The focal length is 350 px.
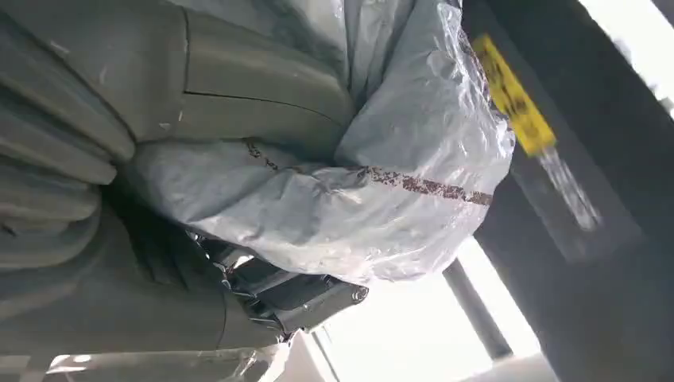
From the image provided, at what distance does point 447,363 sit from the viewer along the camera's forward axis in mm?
3003

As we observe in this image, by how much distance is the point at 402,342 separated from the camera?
316.2 cm

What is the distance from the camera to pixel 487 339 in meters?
2.847

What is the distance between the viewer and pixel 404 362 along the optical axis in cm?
316.6

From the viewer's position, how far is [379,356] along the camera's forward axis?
3.263 m

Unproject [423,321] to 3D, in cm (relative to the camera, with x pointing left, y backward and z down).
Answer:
(-76.6, -306.9, 115.1)

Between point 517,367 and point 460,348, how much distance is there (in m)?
0.662

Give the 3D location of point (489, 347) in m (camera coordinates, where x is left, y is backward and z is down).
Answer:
(-1.264, -2.847, 1.285)

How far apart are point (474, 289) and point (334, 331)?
143.4cm

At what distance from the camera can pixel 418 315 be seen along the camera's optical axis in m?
3.082

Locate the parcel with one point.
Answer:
(381, 199)

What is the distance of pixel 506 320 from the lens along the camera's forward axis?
2.769 m

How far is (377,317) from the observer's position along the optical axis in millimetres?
3241
